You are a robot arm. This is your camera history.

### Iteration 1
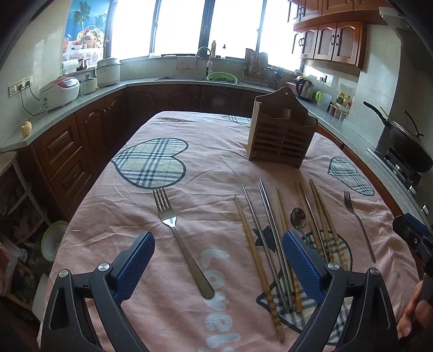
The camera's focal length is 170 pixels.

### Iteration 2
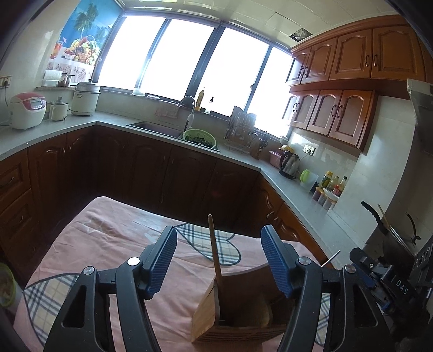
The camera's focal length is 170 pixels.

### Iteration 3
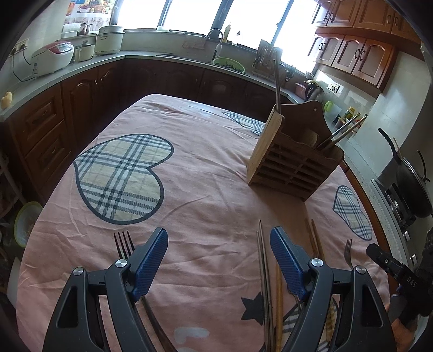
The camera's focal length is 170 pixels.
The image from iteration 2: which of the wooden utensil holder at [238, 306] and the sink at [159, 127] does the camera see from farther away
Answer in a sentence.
The sink sits farther back.
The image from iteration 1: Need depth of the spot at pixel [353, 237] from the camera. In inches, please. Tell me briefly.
Estimated at 9.3 inches.
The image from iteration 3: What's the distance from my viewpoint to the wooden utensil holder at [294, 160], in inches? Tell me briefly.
Somewhere near 10.2 inches.
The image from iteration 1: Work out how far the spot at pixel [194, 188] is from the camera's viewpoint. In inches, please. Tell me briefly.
Roughly 11.4 inches.
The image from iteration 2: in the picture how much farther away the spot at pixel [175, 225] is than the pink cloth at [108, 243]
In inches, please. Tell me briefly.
6.3 inches behind.
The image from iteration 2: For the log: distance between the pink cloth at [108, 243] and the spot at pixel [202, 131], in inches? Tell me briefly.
54.2 inches
